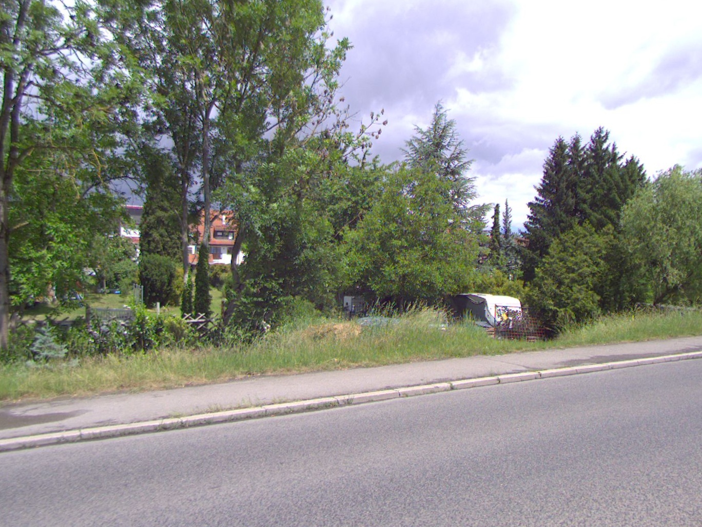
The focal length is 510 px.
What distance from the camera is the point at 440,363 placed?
912 centimetres

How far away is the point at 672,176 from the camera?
2142 centimetres

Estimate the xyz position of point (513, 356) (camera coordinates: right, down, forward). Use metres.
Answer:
(3.20, 1.76, 10.08)

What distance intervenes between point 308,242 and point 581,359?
6.52 m

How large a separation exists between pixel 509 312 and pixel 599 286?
4129mm

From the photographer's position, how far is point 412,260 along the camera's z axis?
2502 cm

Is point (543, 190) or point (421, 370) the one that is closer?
point (421, 370)

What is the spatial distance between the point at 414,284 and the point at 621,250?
1023 cm

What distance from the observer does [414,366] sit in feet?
28.6

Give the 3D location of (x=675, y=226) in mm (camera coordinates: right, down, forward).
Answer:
(13626, -1504, 21802)

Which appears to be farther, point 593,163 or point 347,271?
point 593,163

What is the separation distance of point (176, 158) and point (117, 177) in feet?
12.1

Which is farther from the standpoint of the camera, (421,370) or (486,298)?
(486,298)

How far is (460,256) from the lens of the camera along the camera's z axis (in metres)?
28.2

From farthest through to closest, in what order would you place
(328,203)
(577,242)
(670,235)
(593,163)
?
(593,163), (328,203), (577,242), (670,235)

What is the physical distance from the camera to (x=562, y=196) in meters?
48.0

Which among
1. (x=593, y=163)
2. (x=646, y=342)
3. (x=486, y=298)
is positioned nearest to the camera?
(x=646, y=342)

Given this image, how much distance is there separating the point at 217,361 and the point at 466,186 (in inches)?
927

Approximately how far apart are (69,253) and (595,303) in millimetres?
22053

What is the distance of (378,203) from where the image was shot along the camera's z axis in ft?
89.8

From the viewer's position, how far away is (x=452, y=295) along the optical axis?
29.4 m

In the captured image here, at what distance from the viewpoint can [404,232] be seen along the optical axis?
2770cm

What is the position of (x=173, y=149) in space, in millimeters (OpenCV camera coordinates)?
(-6676, -4126, 18791)
